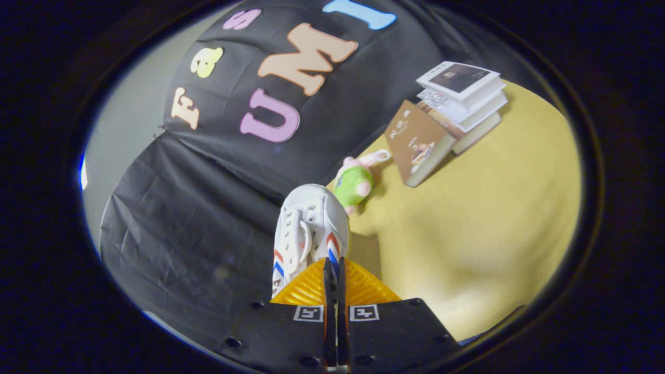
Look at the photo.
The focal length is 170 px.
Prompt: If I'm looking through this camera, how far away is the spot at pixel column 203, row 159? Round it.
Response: Approx. 35 in.

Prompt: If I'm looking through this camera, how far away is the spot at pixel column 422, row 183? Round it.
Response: Approx. 15 in.

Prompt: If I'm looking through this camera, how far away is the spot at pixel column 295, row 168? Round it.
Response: Approx. 40 in.

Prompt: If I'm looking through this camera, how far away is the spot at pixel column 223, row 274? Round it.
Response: Approx. 27 in.

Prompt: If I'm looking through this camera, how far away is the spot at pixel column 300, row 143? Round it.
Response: Approx. 34 in.

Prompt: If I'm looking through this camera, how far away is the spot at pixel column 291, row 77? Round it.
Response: Approx. 23 in.

